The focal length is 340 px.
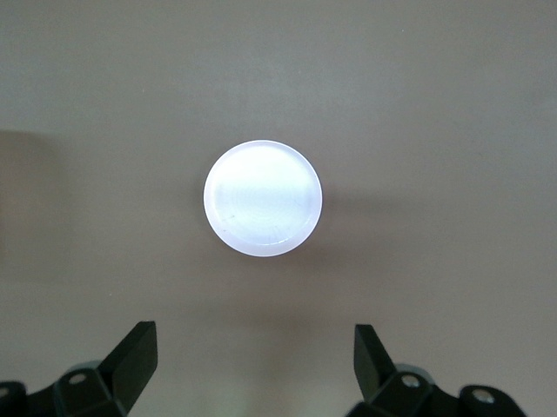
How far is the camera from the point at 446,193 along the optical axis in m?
0.54

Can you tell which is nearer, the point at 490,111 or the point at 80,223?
the point at 490,111

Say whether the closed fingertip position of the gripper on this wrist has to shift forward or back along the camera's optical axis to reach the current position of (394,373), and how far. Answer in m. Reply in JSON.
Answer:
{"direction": "back", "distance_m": 0.052}

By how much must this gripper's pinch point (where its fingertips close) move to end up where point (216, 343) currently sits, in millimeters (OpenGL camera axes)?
(-104, -180, -437)

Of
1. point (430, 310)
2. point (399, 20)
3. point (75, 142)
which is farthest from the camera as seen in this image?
point (430, 310)

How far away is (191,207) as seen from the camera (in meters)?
0.55

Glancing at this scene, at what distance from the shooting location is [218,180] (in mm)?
532

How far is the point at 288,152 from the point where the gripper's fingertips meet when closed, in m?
0.38

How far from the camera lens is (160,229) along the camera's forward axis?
56.0cm

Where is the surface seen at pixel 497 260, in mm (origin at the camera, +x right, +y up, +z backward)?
(361, -84, -556)

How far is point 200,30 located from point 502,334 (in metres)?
0.70

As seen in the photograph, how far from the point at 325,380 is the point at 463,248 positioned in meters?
0.34

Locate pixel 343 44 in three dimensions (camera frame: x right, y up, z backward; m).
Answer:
(0.092, 0.244, -0.493)

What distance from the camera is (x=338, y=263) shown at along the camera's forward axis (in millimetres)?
564

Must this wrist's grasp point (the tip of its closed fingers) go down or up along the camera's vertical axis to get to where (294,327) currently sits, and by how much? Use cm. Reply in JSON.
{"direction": "down", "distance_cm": 14.6}

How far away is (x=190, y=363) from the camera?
611 mm

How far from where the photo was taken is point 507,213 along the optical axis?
0.54m

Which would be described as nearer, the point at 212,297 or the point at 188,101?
the point at 188,101

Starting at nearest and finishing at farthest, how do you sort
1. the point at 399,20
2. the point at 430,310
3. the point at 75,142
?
1. the point at 399,20
2. the point at 75,142
3. the point at 430,310

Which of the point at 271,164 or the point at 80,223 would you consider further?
the point at 80,223

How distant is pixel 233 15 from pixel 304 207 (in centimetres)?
30.4

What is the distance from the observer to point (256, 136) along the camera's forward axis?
0.52 metres

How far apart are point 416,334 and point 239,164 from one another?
0.42 metres

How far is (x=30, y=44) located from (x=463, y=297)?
799 mm

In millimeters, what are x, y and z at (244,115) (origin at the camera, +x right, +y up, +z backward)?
(-56, 146, -518)

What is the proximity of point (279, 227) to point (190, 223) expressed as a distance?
14.8cm

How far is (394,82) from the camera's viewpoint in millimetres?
502
